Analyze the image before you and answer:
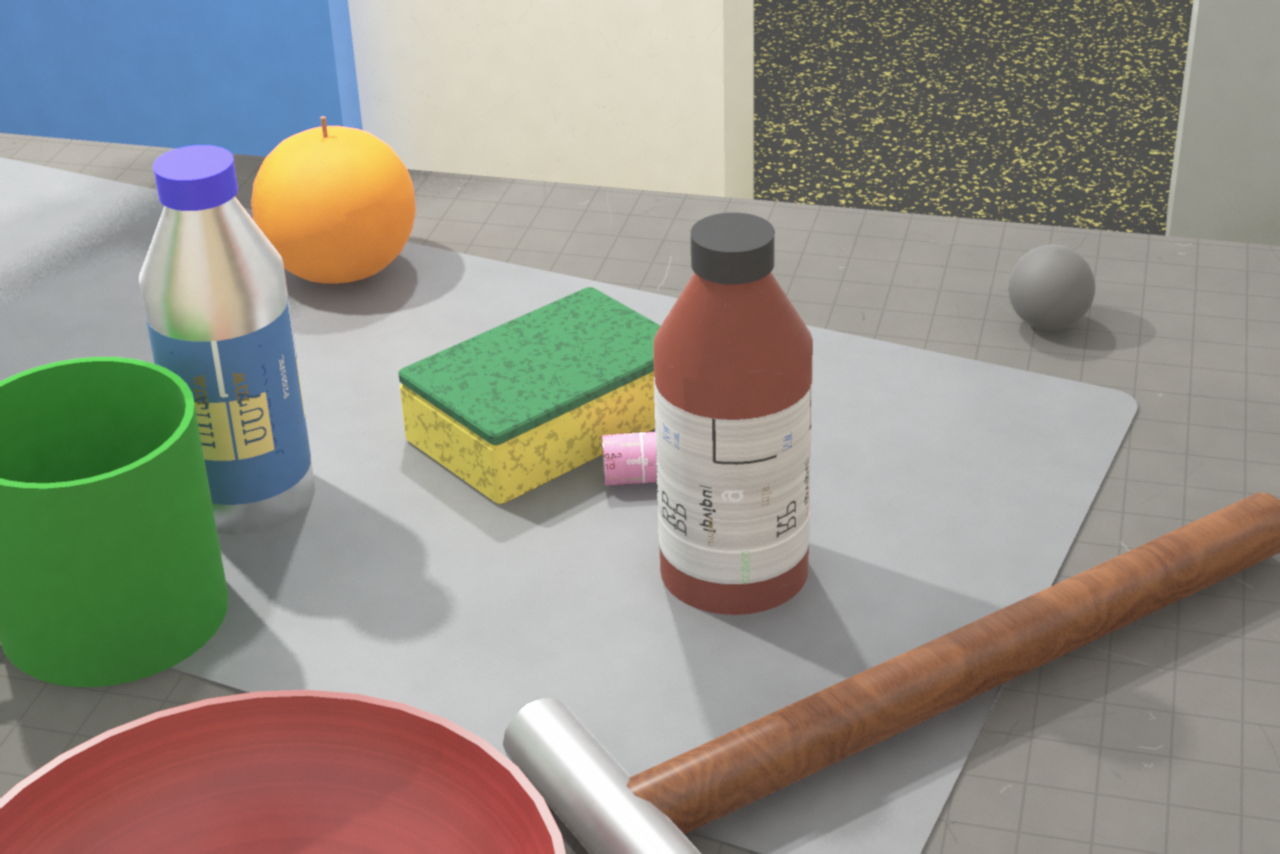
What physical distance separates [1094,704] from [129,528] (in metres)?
0.352

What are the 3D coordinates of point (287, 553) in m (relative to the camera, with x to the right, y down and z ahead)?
(-0.143, 0.051, 0.823)

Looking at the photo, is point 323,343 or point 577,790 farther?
point 323,343

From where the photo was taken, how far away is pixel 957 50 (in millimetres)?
3023

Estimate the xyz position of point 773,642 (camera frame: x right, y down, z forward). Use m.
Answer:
(0.050, 0.081, 0.767)

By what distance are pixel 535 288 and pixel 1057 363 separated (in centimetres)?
25.5

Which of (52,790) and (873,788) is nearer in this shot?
(52,790)

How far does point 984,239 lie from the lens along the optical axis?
1.030 meters

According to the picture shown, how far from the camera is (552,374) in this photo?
2.830 ft

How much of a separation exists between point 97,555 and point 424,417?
0.180m

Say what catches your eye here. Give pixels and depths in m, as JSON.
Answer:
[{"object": "bottle", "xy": [733, 426], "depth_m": 0.734}, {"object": "ball", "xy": [1051, 287], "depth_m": 0.928}]

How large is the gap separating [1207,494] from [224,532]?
0.405 m

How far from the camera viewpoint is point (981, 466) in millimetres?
860

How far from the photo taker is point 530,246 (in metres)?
1.038

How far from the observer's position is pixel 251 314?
785 mm

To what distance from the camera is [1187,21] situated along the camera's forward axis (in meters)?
3.089

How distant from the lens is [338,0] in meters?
2.388

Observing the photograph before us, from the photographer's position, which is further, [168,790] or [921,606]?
[921,606]
